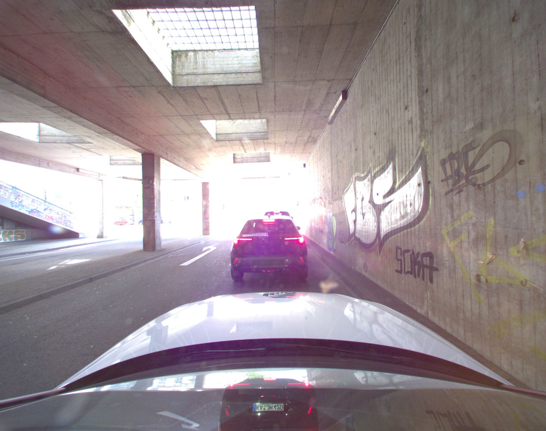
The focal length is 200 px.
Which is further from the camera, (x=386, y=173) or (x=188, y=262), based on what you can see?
(x=188, y=262)

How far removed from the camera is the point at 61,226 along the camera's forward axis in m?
14.3

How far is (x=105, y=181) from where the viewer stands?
15910 mm

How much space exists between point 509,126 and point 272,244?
3696 millimetres

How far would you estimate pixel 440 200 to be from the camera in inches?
100

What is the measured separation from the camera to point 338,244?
674cm

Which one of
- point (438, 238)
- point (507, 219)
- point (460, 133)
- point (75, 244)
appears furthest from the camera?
point (75, 244)

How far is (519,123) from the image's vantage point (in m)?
1.71

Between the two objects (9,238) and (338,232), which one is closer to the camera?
(338,232)

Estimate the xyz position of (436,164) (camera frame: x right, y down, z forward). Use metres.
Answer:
(2.02, -0.62, 2.58)

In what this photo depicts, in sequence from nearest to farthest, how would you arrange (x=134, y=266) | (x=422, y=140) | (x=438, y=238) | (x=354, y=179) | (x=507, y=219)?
1. (x=507, y=219)
2. (x=438, y=238)
3. (x=422, y=140)
4. (x=354, y=179)
5. (x=134, y=266)

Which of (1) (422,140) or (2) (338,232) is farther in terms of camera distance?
(2) (338,232)

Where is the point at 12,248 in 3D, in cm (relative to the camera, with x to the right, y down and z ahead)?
(-1412, 179, 1090)

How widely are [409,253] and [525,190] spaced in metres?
1.63

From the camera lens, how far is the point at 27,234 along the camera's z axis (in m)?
13.8

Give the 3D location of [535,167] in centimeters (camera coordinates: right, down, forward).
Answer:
(205, -37, 162)

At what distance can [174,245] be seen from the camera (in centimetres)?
1011

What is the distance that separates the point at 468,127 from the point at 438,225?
3.69 ft

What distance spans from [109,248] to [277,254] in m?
10.4

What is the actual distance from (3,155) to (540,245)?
17.8 m

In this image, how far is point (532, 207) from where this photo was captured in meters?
1.64

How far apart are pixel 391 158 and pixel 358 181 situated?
1.42 m

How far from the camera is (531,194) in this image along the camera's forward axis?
1645mm
